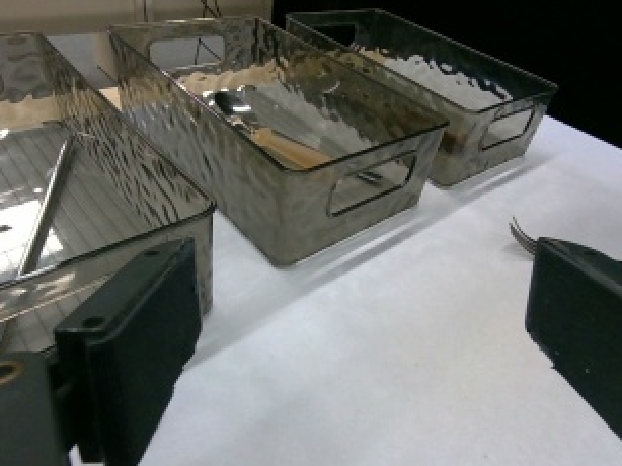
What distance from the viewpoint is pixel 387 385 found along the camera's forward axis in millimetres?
235

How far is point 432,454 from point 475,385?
0.166ft

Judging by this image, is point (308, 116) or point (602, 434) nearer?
point (602, 434)

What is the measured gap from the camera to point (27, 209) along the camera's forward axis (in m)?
0.302

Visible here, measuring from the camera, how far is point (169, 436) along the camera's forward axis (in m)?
0.202

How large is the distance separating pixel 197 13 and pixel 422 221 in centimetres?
105.3

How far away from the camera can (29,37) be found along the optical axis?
0.341m

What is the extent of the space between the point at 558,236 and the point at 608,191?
0.123 m

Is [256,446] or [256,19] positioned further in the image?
[256,19]

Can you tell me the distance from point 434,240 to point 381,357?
0.122 meters

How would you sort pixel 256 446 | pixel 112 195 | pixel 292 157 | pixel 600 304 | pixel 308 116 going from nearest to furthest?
pixel 600 304, pixel 256 446, pixel 112 195, pixel 292 157, pixel 308 116

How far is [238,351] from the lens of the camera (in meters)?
0.241

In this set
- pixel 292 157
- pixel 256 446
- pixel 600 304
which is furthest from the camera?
pixel 292 157

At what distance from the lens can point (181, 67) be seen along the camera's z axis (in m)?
0.443

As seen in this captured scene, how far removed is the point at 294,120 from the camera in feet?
1.491

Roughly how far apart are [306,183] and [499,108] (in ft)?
0.688

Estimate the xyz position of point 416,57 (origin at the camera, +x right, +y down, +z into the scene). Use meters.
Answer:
(0.132, -0.219, 0.542)

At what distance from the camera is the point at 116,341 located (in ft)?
0.208

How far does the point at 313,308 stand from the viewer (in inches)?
10.61

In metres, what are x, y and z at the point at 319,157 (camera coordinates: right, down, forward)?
(0.008, -0.068, 0.393)

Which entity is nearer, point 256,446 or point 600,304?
point 600,304

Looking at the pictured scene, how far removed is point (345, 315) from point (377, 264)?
54 millimetres

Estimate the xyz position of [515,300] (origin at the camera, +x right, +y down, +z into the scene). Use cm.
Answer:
(14.1, 4.7, 29.6)
